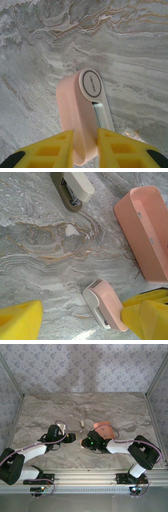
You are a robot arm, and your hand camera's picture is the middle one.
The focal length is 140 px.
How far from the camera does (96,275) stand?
197 millimetres

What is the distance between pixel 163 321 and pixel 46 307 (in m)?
0.118

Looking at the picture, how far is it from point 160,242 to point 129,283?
163 millimetres

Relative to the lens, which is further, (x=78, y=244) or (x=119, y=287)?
(x=119, y=287)

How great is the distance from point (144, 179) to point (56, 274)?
14.50 inches

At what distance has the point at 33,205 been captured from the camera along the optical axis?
0.167 meters

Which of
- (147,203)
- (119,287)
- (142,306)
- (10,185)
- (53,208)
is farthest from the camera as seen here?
(147,203)

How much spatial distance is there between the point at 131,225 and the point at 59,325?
18.7 cm

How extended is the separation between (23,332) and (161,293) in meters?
0.162

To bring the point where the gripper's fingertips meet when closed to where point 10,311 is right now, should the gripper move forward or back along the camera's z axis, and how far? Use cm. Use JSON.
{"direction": "back", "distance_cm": 1.9}

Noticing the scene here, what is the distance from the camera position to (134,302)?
0.565 ft

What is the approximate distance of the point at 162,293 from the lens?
16.8 cm

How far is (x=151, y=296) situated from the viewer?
171 millimetres

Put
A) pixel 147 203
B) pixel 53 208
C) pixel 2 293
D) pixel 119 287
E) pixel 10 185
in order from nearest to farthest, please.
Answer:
pixel 2 293, pixel 10 185, pixel 53 208, pixel 119 287, pixel 147 203

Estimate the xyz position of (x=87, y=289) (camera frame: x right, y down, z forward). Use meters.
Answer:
(0.005, 0.040, 0.164)

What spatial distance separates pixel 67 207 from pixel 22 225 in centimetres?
6.9

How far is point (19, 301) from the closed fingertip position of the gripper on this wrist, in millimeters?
81

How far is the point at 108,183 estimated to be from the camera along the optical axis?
0.266m

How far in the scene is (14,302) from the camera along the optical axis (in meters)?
0.133

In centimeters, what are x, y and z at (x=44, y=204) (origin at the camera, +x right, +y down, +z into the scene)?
(-5.0, -6.6, 17.6)

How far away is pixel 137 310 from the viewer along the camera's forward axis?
14.0 centimetres

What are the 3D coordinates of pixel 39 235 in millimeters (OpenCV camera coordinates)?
(-51, -24, 163)

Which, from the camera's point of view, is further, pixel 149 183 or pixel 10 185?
pixel 149 183

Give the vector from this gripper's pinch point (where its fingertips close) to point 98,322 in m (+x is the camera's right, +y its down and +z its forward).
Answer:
(0.014, 0.051, 0.084)

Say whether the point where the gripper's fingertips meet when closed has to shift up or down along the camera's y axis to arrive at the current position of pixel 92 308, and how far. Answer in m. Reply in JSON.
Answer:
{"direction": "down", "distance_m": 0.031}

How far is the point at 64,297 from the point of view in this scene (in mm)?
162

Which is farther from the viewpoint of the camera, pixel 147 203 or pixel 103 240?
pixel 147 203
